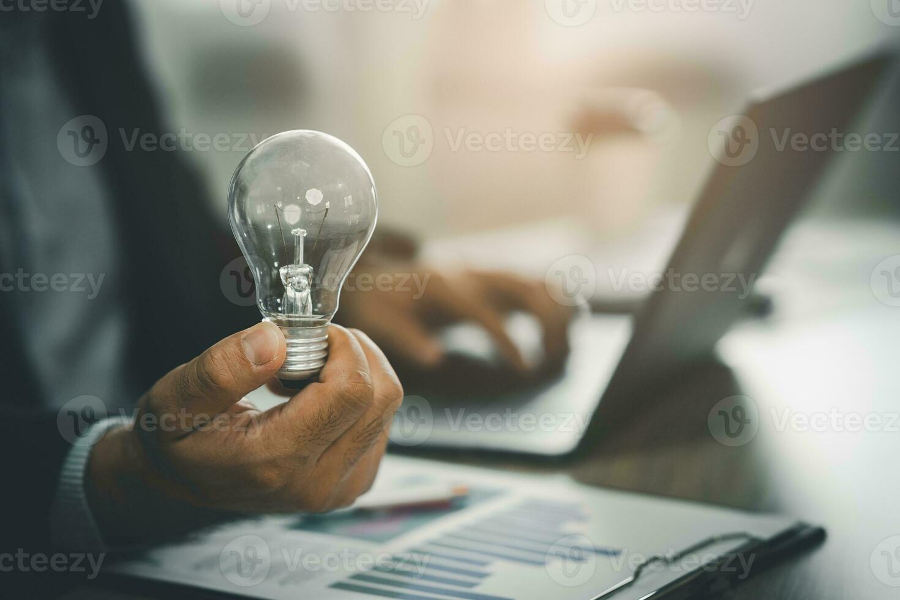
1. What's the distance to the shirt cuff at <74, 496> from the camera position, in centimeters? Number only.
50.9
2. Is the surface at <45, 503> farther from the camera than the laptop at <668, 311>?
No
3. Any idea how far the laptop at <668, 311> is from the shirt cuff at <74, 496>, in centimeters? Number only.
36.2
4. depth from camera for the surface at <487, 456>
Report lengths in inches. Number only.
23.6
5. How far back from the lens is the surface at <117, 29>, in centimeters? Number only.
82.8
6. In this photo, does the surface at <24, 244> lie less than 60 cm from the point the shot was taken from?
No
